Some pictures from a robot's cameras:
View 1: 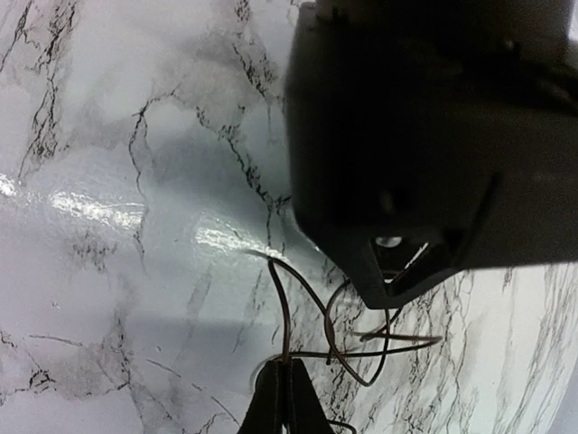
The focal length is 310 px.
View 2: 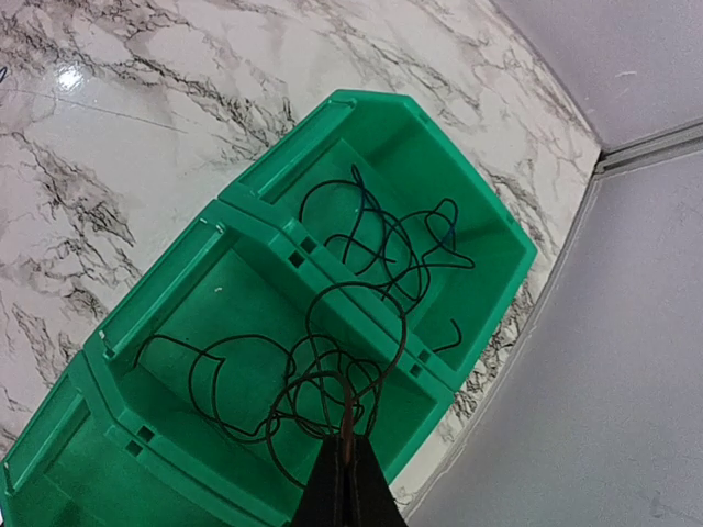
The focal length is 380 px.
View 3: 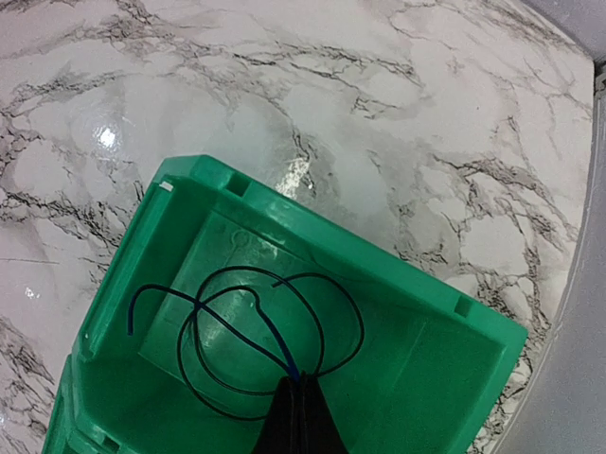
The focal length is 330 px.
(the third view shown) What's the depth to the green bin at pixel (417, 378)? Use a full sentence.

The camera is separated from the green bin at pixel (417, 378) by 14.6 centimetres.

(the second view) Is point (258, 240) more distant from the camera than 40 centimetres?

no

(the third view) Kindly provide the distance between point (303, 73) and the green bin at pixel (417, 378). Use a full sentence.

Point (303, 73) and the green bin at pixel (417, 378) are 19.4 centimetres apart.

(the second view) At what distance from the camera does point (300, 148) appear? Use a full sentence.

Along the camera's viewing axis, point (300, 148) is 22.7 centimetres out.

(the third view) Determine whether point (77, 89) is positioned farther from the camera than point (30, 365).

yes

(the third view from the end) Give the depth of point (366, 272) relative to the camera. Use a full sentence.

Along the camera's viewing axis, point (366, 272) is 8.4 centimetres out.

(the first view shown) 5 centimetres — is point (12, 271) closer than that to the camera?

no

